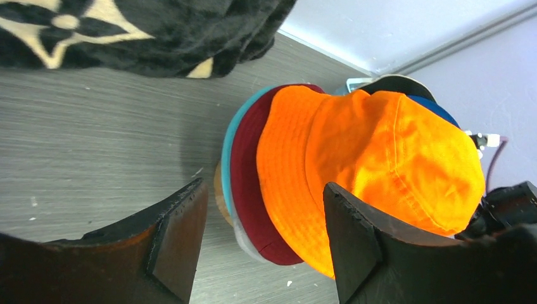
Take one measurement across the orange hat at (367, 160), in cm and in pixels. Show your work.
True span: about 18.4 cm
Edge pixels: (264, 198), (458, 128)
Apparent span = sqrt((458 - 264)^2 + (198 - 128)^2) = 206 px
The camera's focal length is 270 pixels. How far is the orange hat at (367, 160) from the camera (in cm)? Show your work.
Distance = focal length * true span / apparent span = 270 * 18.4 / 206 = 24.1 cm
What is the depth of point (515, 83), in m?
0.673
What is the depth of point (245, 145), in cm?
30.0
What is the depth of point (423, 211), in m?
0.214
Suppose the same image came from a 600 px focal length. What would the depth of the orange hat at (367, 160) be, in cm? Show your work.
Distance = focal length * true span / apparent span = 600 * 18.4 / 206 = 53.6 cm
